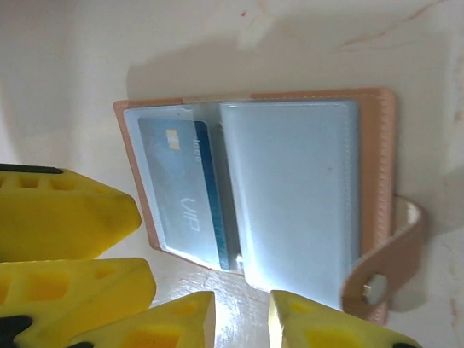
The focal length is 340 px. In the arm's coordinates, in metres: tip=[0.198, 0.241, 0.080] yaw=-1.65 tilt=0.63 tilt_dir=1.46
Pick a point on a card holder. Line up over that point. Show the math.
Card holder: at (291, 188)
Spot straight below the gripper: (327, 220)
Gap right in the image ≈ -0.018 m
Gap up in the image ≈ 0.010 m
Image right, in the arm's axes = (cos(yaw), sin(yaw)) = (cos(-1.65), sin(-1.65)) = (-0.079, -0.997)
Image up, in the arm's axes = (-sin(yaw), cos(yaw)) = (0.997, -0.079)
Move = gap right × image right + gap up × image up = -0.018 × (-0.079, -0.997) + 0.010 × (0.997, -0.079) = (0.011, 0.017) m
Target = tip + move = (0.198, 0.241) + (0.011, 0.017) = (0.209, 0.258) m
Distance to move = √(0.011² + 0.017²) = 0.02025 m
Already lined up (within 0.02 m)? 0.02025 ≥ 0.02, so no
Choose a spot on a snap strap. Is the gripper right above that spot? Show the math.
Snap strap: at (385, 277)
Spot straight below the gripper: (327, 220)
Gap right in the image ≈ 0.029 m
Gap up in the image ≈ 0.002 m
Image right, in the arm's axes = (cos(yaw), sin(yaw)) = (cos(-1.65), sin(-1.65)) = (-0.079, -0.997)
Image up, in the arm's axes = (-sin(yaw), cos(yaw)) = (0.997, -0.079)
Move = gap right × image right + gap up × image up = 0.029 × (-0.079, -0.997) + 0.002 × (0.997, -0.079) = (0.000, -0.029) m
Target = tip + move = (0.198, 0.241) + (0.000, -0.029) = (0.198, 0.212) m
Distance to move = √(0.000² + (-0.029)²) = 0.029 m
Lined up (within 0.02 m)? 0.029 ≥ 0.02, so no
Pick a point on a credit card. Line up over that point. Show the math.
Credit card: at (184, 192)
Spot straight below the gripper: (327, 220)
Gap right in the image ≈ -0.082 m
Gap up in the image ≈ -0.012 m, ignoring height (the point only appears above the landing spot because of the viewpoint)
Image right, in the arm's axes = (cos(yaw), sin(yaw)) = (cos(-1.65), sin(-1.65)) = (-0.079, -0.997)
Image up, in the arm's axes = (-sin(yaw), cos(yaw)) = (0.997, -0.079)
Move = gap right × image right + gap up × image up = -0.082 × (-0.079, -0.997) + (-0.012) × (0.997, -0.079) = (-0.005, 0.083) m
Target = tip + move = (0.198, 0.241) + (-0.005, 0.083) = (0.193, 0.324) m
Distance to move = √((-0.005)² + 0.083²) = 0.083 m
Already lined up (within 0.02 m)? 0.083 ≥ 0.02, so no
